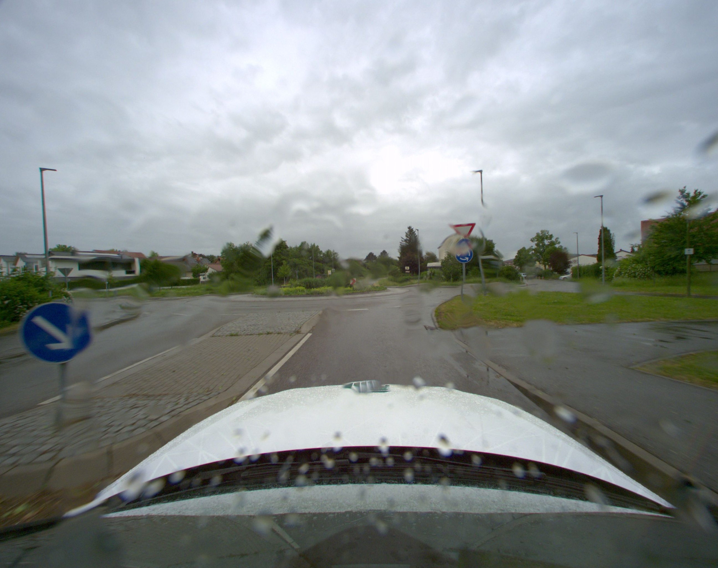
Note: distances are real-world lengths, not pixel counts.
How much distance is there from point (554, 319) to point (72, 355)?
1081 centimetres

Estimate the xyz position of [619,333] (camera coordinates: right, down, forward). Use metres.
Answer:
(6.35, 1.25, 6.69)

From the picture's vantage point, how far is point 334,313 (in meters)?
11.6

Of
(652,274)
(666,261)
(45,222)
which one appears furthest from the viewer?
(652,274)

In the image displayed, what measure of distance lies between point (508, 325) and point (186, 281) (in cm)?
7549

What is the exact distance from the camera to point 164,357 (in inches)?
114

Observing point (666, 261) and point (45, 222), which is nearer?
point (45, 222)

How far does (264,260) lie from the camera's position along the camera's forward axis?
184ft

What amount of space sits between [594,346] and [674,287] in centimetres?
2196

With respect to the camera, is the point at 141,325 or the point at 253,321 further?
the point at 253,321

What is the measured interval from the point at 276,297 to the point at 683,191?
34.5 meters

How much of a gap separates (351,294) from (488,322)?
43.5 ft

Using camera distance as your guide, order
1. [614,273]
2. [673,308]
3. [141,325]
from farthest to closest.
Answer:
1. [614,273]
2. [673,308]
3. [141,325]

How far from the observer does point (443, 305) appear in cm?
1277

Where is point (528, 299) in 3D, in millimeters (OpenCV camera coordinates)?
(8937, 898, 14642)

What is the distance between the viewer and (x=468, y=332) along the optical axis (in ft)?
25.0

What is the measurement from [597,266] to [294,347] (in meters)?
46.7

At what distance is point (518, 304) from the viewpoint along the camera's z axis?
12.2m

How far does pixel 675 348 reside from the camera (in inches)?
206

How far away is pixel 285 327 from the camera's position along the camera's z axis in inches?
326

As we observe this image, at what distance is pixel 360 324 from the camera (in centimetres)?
923

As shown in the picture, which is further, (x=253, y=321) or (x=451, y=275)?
(x=451, y=275)

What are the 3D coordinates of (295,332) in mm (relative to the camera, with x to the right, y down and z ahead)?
(-2004, 1422, 7802)
